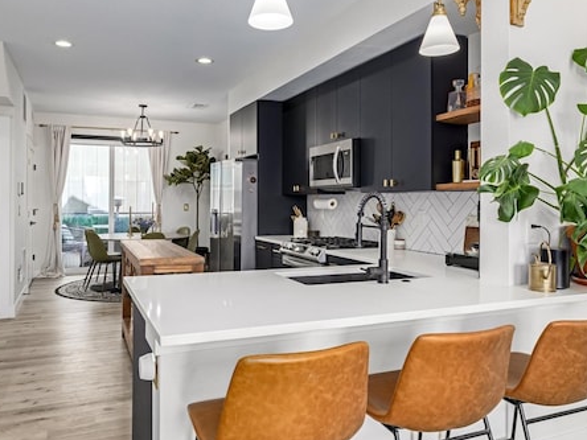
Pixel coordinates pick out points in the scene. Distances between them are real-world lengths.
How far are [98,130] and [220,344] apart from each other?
7.34m

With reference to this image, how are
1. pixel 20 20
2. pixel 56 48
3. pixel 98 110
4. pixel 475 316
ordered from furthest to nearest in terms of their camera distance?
1. pixel 98 110
2. pixel 56 48
3. pixel 20 20
4. pixel 475 316

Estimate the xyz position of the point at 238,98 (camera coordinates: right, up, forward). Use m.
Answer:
(-0.67, 1.48, 5.95)

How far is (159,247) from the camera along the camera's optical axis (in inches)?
174

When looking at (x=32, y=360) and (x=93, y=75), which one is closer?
(x=32, y=360)

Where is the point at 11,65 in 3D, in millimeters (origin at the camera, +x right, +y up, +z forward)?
(-2773, 1519, 4727)

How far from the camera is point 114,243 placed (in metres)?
7.35

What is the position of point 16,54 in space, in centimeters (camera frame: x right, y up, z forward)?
(-269, 160, 467)

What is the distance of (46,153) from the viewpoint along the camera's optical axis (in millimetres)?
7890

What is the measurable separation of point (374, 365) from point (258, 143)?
356 cm

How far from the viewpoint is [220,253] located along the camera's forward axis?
19.8 ft

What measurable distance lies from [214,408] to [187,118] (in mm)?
7251

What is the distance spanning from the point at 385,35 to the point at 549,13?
3.48 feet

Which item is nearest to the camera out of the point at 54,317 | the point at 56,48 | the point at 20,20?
the point at 20,20

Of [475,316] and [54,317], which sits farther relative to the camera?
[54,317]

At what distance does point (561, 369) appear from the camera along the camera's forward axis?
1834mm

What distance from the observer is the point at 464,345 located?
1.58 meters

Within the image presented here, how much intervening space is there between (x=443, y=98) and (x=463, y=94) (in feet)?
0.88

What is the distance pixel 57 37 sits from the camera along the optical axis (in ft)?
13.7

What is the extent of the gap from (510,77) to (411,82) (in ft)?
3.74

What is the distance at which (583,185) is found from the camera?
1853 millimetres

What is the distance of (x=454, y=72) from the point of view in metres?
3.14
